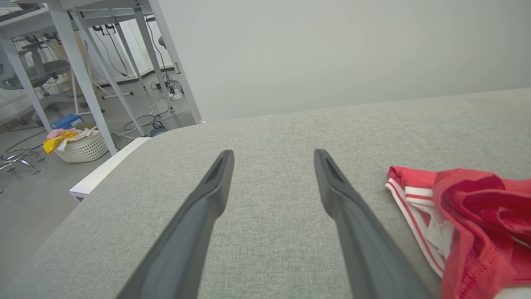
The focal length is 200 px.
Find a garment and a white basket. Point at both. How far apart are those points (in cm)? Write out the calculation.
Garment: at (67, 135), depth ≈ 116.8 cm
White basket: at (84, 150), depth ≈ 111.4 cm
Gap across the image ≈ 18.3 cm
Depth gap = 116.8 - 111.4 = 5.4 cm
Distance = √(gap across the image² + depth gap²) = √(18.3² + 5.4²) = 19.1 cm
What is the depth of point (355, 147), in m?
0.290
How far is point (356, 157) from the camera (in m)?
0.273
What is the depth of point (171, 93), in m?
1.978
